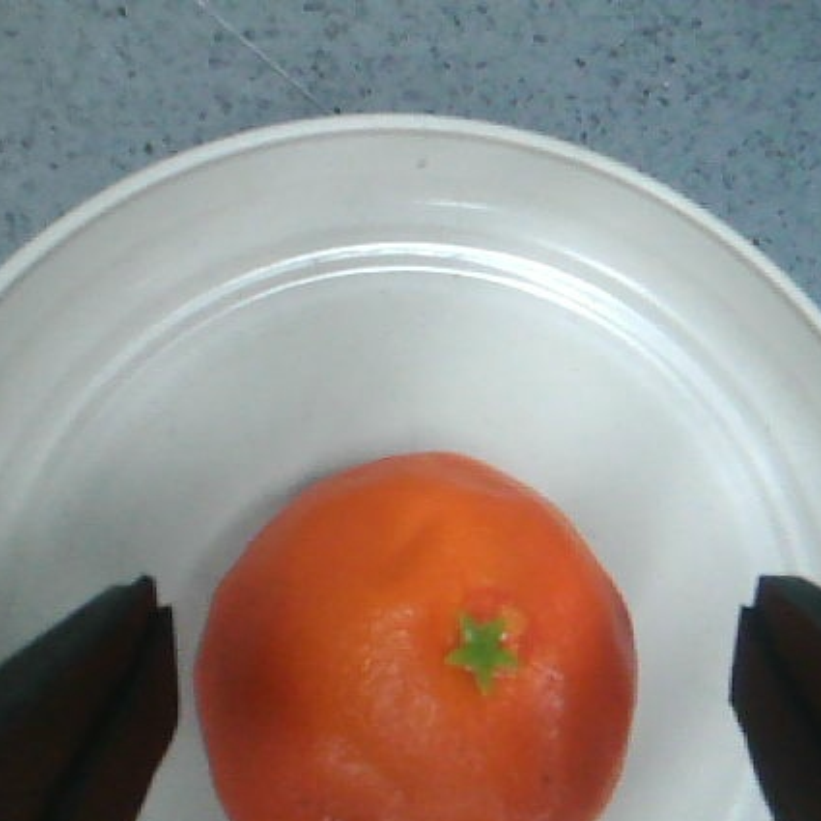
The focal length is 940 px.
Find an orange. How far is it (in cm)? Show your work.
Position in the image: (414, 671)
Edge pixels: (203, 724), (633, 644)
Size in pixels = sqrt((633 - 203)^2 + (724 - 644)^2) = 437 px
Real size: about 6.4 cm
Distance from the camera = focal length * real size / size in pixels = 940 * 6.4 / 437 = 13.8 cm
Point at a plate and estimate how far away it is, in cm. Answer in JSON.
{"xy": [298, 300], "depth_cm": 19.5}
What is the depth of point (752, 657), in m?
0.11
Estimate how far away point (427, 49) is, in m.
0.23
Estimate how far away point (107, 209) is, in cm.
16.8
